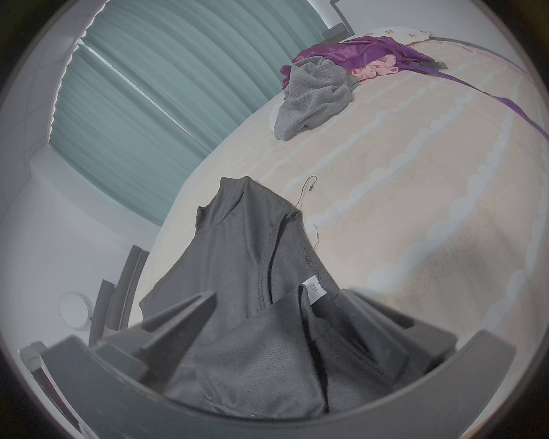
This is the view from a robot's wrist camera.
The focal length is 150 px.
The surface at (299, 165) is at a depth of twenty-two centimetres.
The surface at (309, 100) sits twenty-two centimetres from the camera.
The distance from the camera to the surface at (404, 278) is eight centimetres.
From the lens, the surface at (169, 128) is about one hundred eighteen centimetres away.
Measured point to point, the surface at (229, 237) and the surface at (181, 215) are forty-six centimetres apart.
Given the surface at (181, 215) and the surface at (155, 141), the farther one from the lens is the surface at (155, 141).
